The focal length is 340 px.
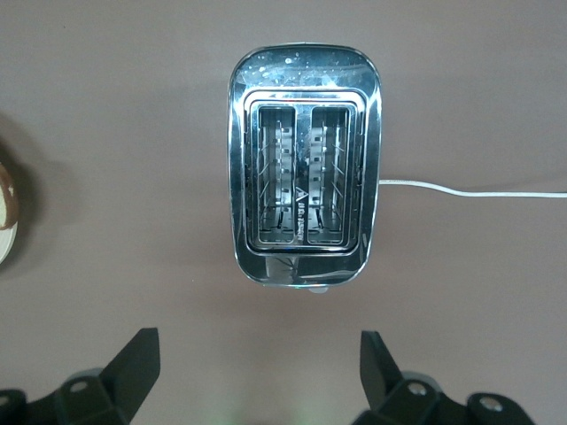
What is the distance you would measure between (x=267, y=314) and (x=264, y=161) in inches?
13.15

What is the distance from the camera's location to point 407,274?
57.1 centimetres

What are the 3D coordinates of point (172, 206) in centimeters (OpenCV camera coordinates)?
(-18.2, -1.2, 55.0)

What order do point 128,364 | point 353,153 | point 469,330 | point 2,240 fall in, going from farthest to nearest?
point 469,330, point 2,240, point 353,153, point 128,364

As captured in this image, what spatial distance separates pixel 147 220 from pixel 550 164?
0.64 metres

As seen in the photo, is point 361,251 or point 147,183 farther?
point 147,183

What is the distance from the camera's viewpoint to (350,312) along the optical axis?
0.59 m

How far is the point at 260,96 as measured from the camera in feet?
1.08

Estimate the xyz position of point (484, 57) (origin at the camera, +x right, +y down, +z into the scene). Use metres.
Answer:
(0.283, -0.224, 0.484)

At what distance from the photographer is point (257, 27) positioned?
0.48m

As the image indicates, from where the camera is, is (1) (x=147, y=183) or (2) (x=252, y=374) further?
(2) (x=252, y=374)

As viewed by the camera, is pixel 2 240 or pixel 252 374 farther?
pixel 252 374

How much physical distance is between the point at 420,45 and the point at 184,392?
2.326ft

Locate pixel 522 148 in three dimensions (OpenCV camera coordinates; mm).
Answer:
(358, -100, 515)

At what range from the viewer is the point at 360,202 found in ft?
1.17

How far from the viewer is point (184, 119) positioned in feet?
1.69

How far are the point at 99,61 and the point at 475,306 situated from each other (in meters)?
0.71

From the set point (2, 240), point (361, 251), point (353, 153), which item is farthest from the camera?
point (2, 240)

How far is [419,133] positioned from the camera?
51.3cm

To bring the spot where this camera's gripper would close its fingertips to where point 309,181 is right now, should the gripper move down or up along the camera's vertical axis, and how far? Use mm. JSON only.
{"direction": "up", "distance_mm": 93}

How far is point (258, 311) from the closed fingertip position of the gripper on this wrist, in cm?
44.5

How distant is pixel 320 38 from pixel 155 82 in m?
0.25

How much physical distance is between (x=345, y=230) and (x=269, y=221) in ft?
0.27

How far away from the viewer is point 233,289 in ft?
1.92

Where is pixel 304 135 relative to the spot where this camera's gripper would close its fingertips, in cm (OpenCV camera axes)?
(2.9, -13.8, 17.7)

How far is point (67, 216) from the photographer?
0.56m

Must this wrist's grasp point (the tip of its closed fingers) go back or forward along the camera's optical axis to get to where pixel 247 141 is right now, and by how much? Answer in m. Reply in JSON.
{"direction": "forward", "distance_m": 0.178}
